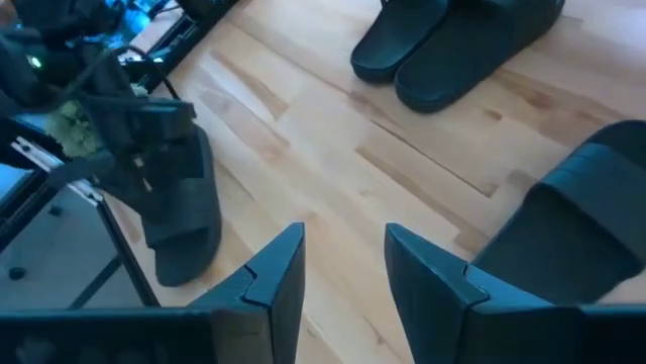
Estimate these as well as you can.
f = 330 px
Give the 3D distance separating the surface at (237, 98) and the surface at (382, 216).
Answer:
31.3 centimetres.
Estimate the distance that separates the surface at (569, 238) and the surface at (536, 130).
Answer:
12.6 centimetres.
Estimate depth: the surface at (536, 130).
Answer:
34.7 centimetres.
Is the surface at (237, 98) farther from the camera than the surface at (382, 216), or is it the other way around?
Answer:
The surface at (237, 98).
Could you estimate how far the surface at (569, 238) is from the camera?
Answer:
27.6 centimetres.
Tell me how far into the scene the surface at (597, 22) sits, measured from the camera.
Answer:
36.9 centimetres.
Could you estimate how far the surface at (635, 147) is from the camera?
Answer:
27.8 centimetres.
